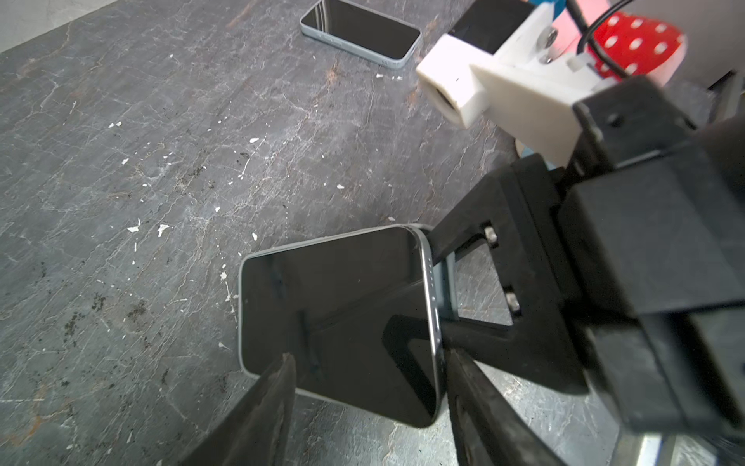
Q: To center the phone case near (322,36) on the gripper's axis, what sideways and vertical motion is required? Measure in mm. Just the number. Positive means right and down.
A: -59, -136
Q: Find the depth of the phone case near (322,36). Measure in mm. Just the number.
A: 332
